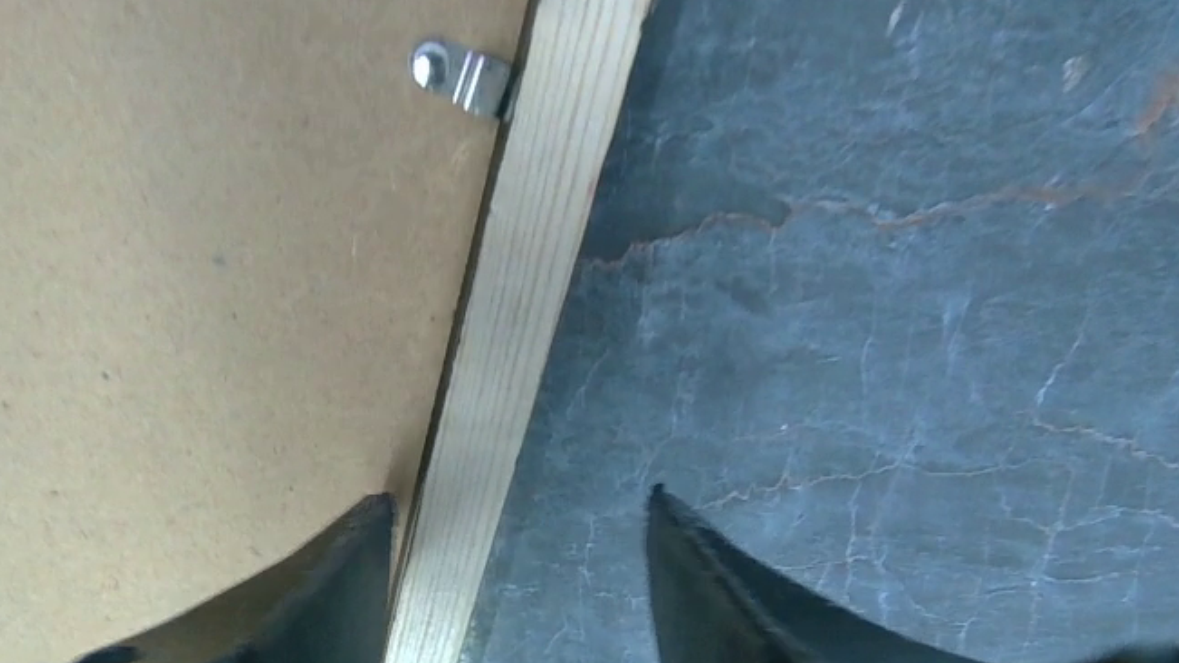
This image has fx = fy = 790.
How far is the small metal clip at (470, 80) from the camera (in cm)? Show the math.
Physical size ≈ 1.6 cm
Opposite edges: (409, 57), (506, 94)
Size in pixels = sqrt((506 - 409)^2 + (94 - 57)^2) = 104 px
Distance from the camera = focal length * physical size / size in pixels = 790 * 1.6 / 104 = 12.2 cm
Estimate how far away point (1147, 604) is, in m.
0.184
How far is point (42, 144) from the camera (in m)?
0.129
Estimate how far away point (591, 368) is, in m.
0.155
